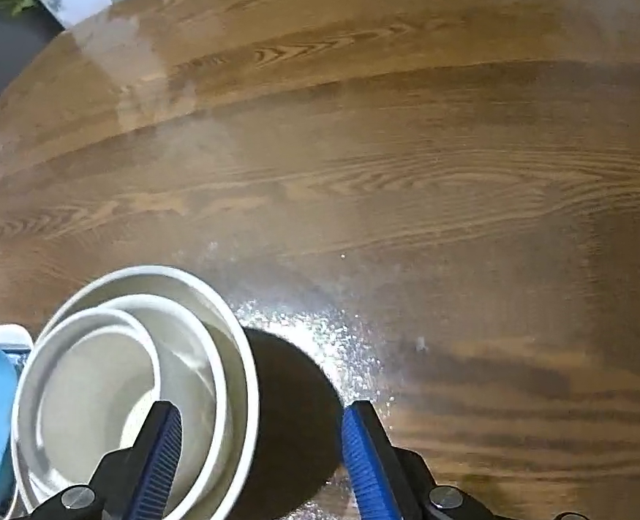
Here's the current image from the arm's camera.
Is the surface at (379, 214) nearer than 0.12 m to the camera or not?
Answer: no
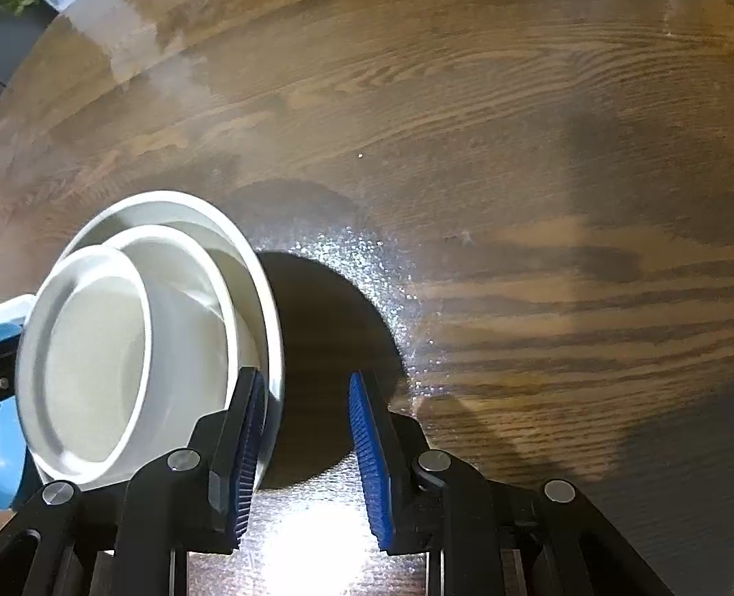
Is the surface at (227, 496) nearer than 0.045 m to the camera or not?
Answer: no
